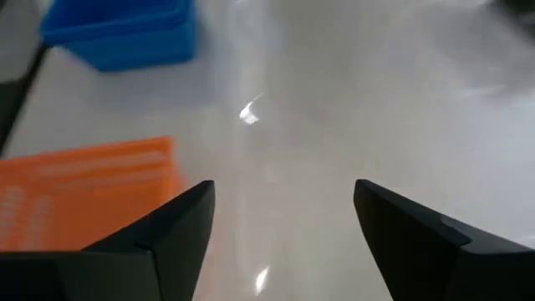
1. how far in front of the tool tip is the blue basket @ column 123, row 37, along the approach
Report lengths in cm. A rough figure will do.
22
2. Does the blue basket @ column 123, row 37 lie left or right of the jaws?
left
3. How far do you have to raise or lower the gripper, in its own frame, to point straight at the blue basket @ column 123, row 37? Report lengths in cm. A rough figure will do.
7 up
